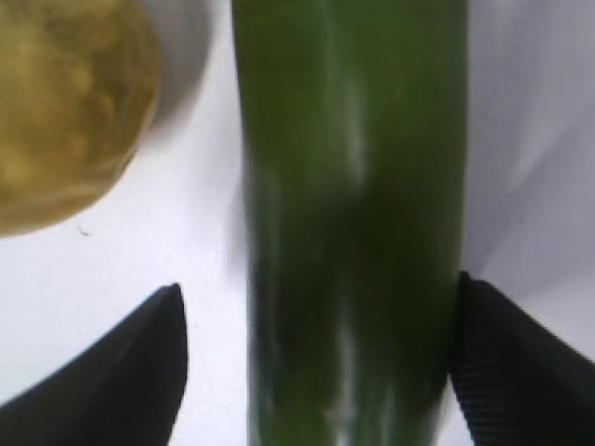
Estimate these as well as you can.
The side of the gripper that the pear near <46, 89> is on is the left.
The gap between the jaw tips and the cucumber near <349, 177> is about 4.5 centimeters.
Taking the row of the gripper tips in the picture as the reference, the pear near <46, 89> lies above it.
